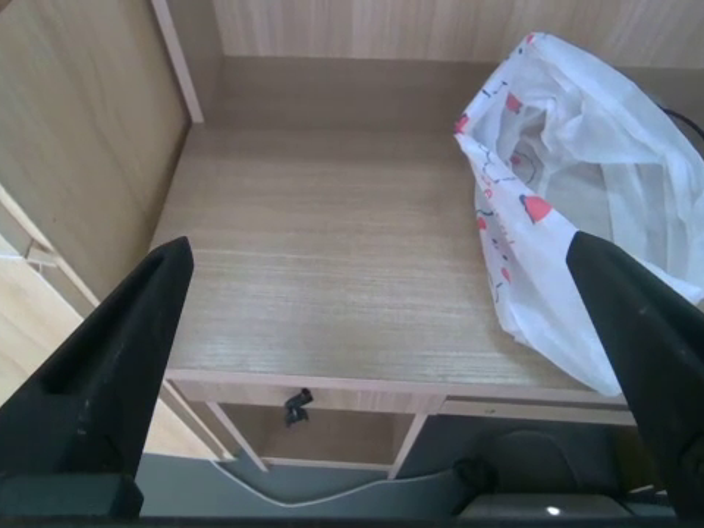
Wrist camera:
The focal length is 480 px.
Seen from the camera, the bag at (597, 175) lies at a depth of 21.6 inches.
The vector from point (660, 87) to the bag at (597, 175) has a length of 8.6 inches.
Depth comparison of point (587, 473) and point (556, 291): the farther is point (587, 473).
Measured in 3D, the distance from point (411, 442) to point (387, 210) is 15.2 inches.
Of the two, point (411, 442) and point (138, 34), the one nearest the camera is point (138, 34).
